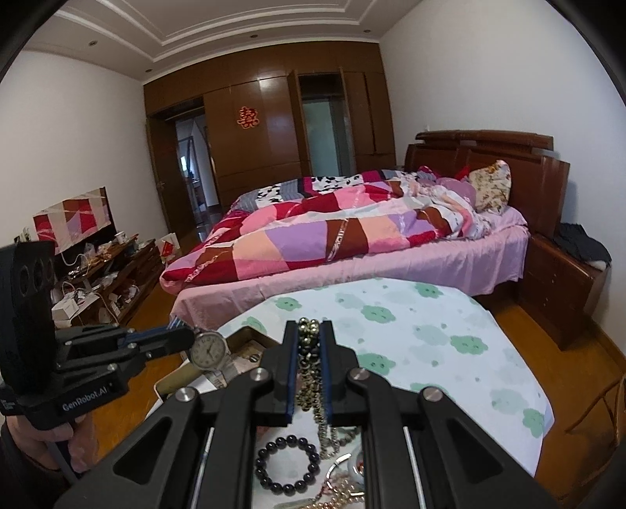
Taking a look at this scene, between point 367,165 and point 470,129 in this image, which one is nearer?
point 470,129

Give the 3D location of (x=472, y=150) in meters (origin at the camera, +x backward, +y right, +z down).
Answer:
(-1.410, 1.342, -0.938)

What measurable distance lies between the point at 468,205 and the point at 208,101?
324.6 cm

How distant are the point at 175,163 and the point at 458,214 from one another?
3923 millimetres

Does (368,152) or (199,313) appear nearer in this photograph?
(199,313)

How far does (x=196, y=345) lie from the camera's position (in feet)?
0.52

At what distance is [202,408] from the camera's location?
63 millimetres

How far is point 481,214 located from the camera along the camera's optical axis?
1092mm

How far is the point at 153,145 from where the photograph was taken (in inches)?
100.90

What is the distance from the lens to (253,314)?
1.583 ft

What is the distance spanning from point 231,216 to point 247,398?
1.63 m

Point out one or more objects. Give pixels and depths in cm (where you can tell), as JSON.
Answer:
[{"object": "bed", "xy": [352, 235], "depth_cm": 98.3}, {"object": "dark bead bracelet", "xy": [287, 464]}, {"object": "cluttered TV stand", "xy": [101, 274], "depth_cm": 140.5}, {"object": "gold bead chain", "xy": [311, 376]}, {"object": "nightstand", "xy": [563, 282]}]

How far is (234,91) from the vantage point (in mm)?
2482

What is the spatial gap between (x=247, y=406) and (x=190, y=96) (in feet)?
12.15

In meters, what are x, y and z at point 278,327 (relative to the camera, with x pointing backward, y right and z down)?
(-0.443, -0.051, 0.114)

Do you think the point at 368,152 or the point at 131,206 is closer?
the point at 131,206

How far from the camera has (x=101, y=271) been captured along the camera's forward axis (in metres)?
1.41

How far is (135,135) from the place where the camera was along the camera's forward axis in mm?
2146
